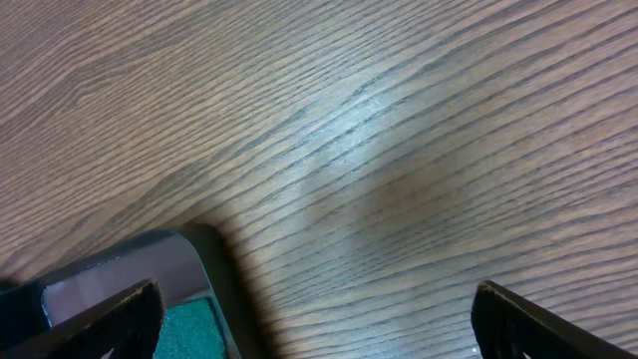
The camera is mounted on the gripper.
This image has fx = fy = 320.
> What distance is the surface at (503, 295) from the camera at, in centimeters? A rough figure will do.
8
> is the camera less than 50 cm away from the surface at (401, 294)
Yes
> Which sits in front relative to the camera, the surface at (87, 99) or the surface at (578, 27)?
surface at (578, 27)
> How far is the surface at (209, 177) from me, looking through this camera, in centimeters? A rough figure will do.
23
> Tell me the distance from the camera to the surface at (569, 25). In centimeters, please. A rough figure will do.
18
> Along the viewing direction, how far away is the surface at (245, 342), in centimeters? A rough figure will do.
21
